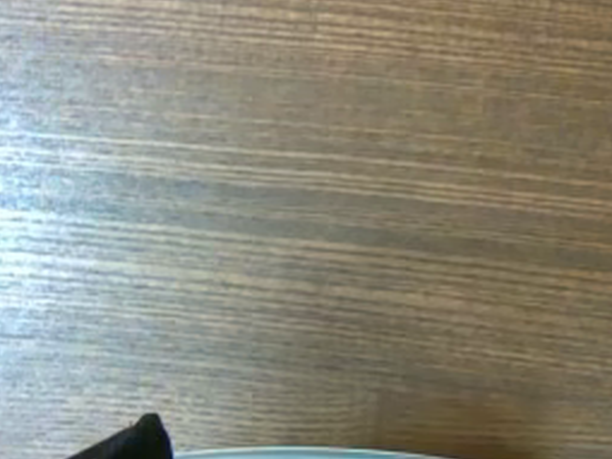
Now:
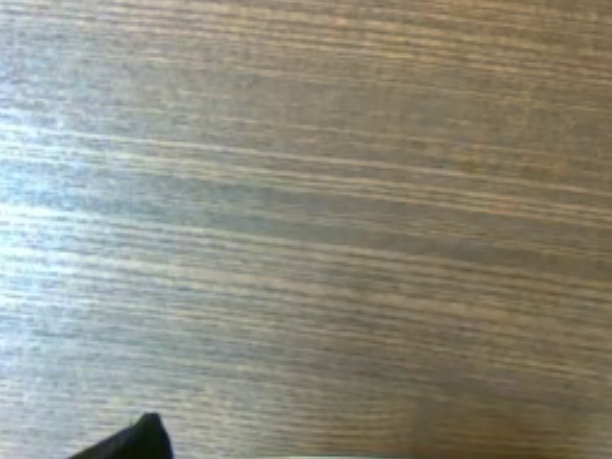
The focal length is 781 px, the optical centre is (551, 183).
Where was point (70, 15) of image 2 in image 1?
[21, 15]
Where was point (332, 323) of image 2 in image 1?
[290, 317]
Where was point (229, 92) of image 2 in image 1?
[182, 88]
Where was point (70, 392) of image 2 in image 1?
[29, 393]
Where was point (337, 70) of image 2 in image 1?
[289, 64]
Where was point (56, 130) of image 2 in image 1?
[9, 131]
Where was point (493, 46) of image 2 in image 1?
[445, 36]
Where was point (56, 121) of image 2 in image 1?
[9, 121]
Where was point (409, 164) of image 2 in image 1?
[364, 156]
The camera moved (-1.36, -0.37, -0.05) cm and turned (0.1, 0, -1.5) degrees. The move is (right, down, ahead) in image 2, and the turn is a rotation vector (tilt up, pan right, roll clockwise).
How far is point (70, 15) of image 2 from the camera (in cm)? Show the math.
Same point in image 1: (21, 15)
Lens distortion: too large to triangulate
Depth ~ 23.9 cm
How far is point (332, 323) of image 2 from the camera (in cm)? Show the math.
Same point in image 1: (290, 317)
Lens distortion: small
With the camera's turn undone = (290, 317) rotated by (-0.1, 0, 1.5) degrees = (286, 312)
Shift in x = 286 - 332 = -46 px
Pixels from centre = 286 - 551 = -265 px
Depth = (focal length * move right - pixels from centre * move ahead) / shift = (781 * (-1.36) - (-265) * (-0.05)) / (-46) = (-1062.16 - 13.25) / (-46) = -1075.41 / (-46) = 23.4 cm
